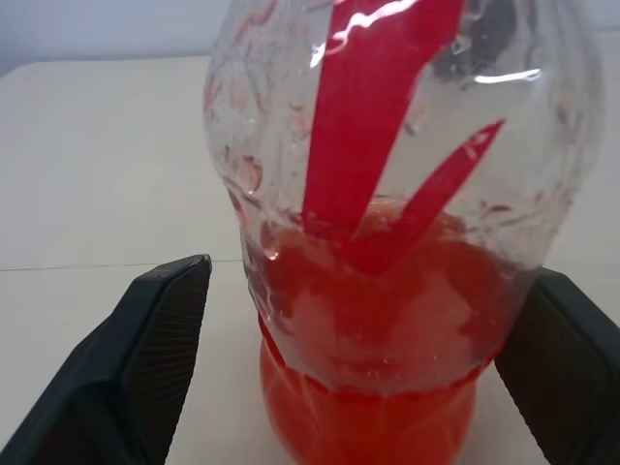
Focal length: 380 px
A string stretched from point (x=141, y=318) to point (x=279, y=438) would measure 4.9 centimetres.
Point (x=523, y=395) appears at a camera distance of 7.7 centimetres.
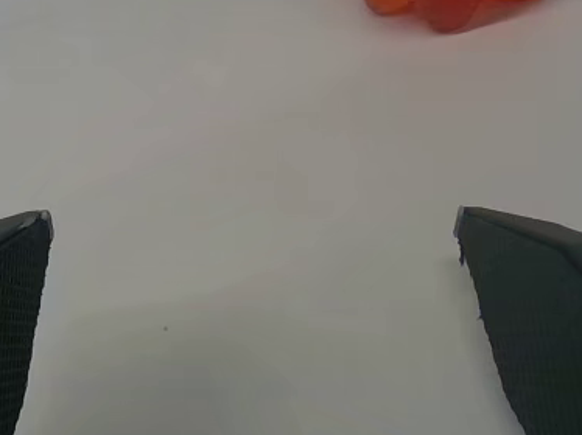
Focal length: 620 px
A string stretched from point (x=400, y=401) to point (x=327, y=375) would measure 1.3 centimetres.
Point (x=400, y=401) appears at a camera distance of 10.5 centimetres.
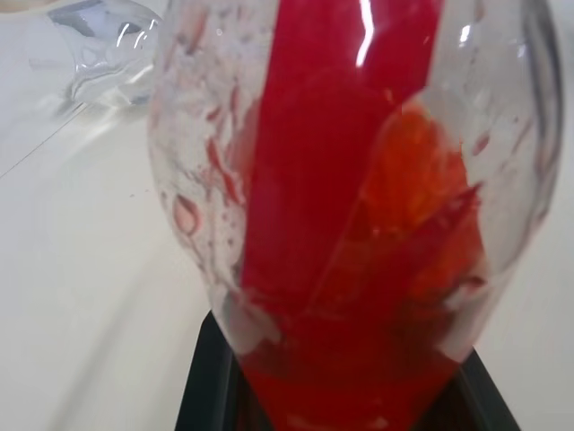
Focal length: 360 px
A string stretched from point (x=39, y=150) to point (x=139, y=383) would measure 19.7 centimetres.
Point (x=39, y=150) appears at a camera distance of 24.4 centimetres.
